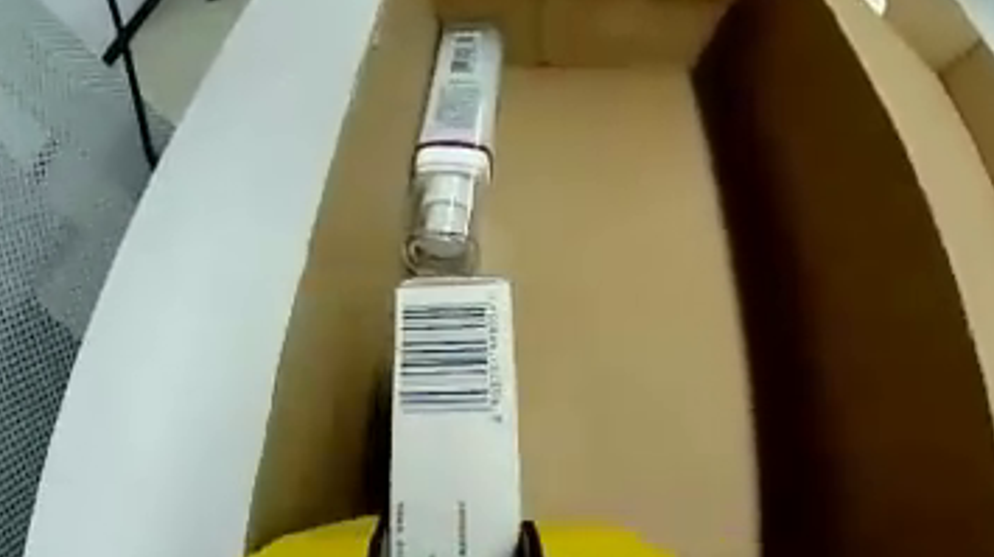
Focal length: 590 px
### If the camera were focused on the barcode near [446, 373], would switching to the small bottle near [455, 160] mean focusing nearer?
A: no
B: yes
A

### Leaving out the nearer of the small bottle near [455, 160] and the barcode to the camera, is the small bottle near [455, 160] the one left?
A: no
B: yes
B

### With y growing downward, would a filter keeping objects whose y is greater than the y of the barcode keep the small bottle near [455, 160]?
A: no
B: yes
A

